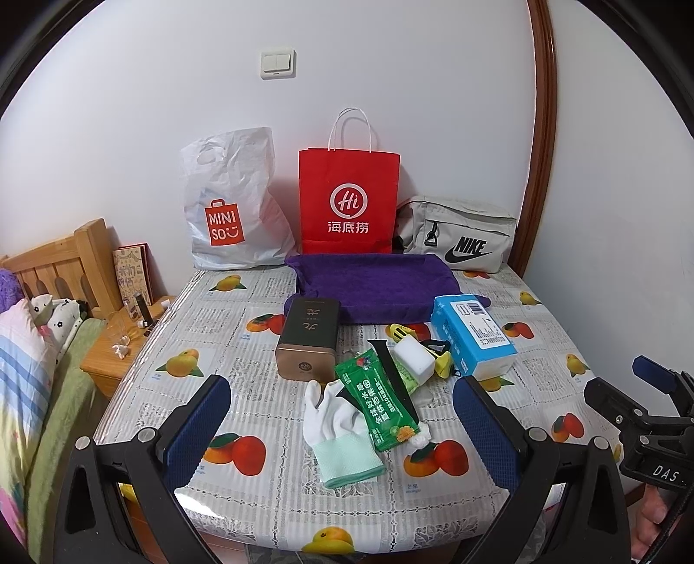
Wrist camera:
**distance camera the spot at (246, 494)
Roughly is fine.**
22 cm or so.

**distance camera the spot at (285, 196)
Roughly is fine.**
68 cm or so.

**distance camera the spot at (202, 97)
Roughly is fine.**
49 cm or so.

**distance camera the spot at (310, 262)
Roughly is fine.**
60 cm or so.

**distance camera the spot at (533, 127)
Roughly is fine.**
55 cm or so.

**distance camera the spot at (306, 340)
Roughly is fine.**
35 cm or so.

